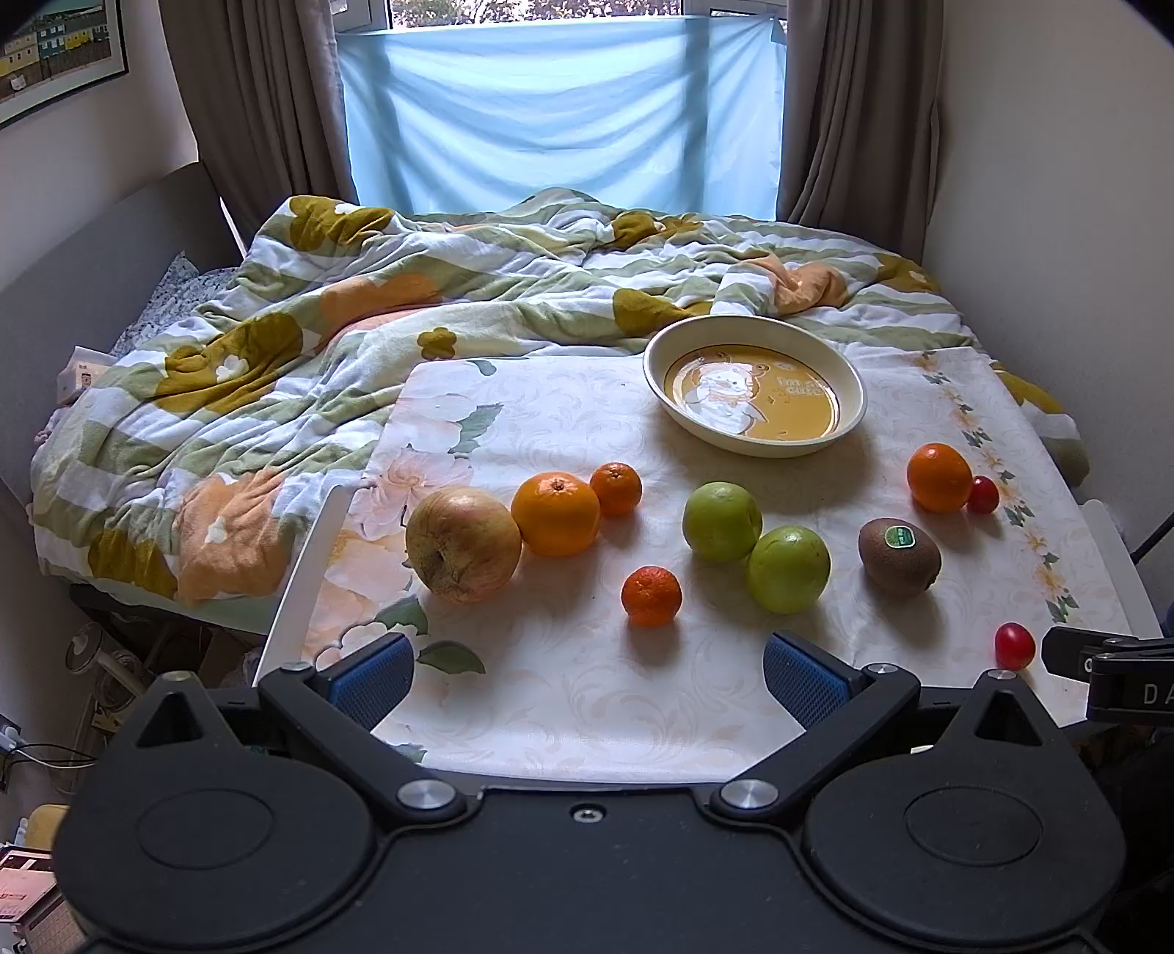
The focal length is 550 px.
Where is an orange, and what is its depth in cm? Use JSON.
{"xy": [556, 508], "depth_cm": 33.6}
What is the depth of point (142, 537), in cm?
65.4
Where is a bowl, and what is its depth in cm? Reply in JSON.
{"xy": [687, 336], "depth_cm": 49.7}
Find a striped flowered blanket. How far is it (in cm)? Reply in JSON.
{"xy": [181, 485], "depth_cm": 68.5}
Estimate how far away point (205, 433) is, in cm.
74.2
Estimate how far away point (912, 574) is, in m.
0.302
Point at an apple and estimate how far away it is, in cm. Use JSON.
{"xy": [723, 521], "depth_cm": 32.6}
